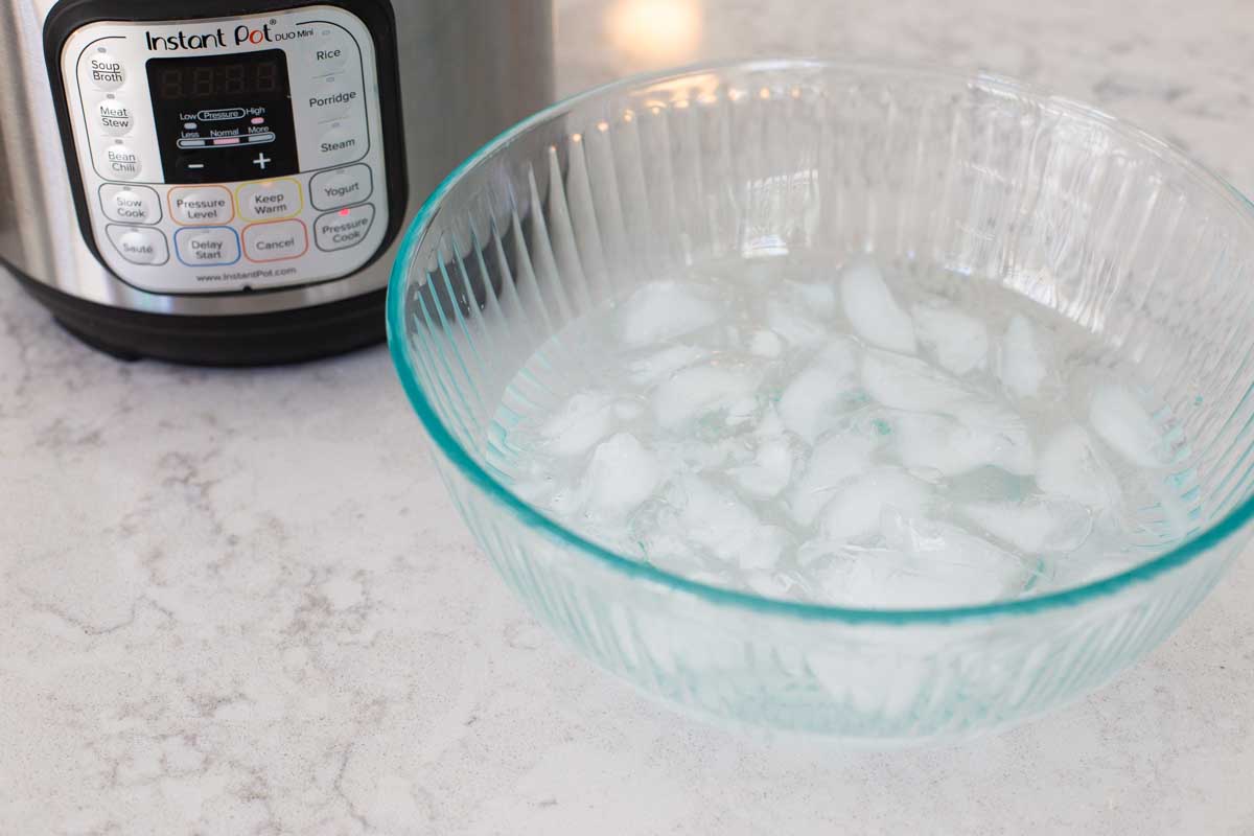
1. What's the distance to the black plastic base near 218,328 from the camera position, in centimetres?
That's 84.7 cm.
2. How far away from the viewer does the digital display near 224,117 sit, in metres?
The depth is 0.791 m.
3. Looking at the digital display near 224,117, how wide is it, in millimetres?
My estimate is 55 mm.
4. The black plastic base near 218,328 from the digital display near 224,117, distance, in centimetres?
~9.6 cm
